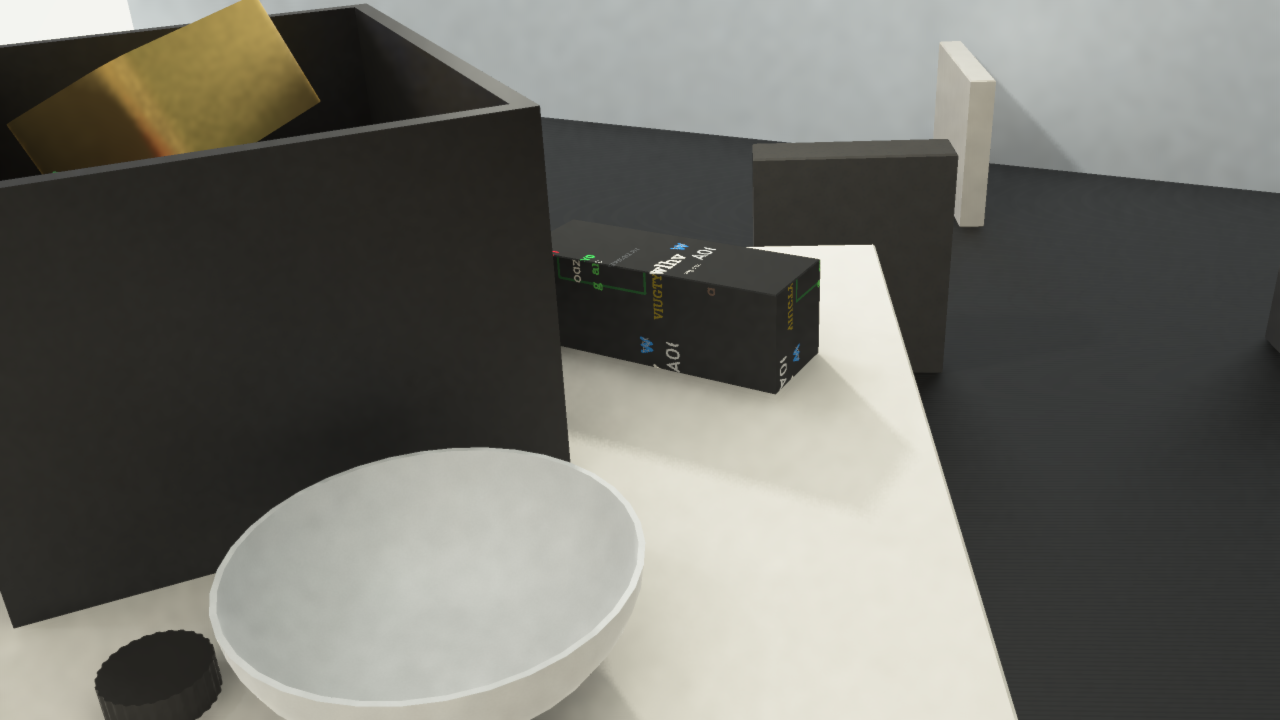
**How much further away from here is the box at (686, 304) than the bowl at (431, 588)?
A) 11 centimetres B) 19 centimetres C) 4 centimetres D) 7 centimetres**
B

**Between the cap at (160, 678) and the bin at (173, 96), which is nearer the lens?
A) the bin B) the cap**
B

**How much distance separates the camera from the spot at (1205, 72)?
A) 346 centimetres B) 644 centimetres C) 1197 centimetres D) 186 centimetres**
A

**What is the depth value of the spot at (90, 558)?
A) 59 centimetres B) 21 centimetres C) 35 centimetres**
A

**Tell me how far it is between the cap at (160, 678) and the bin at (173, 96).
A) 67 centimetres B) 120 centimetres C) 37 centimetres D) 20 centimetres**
C

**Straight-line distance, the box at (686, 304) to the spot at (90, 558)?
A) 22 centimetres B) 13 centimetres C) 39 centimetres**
C

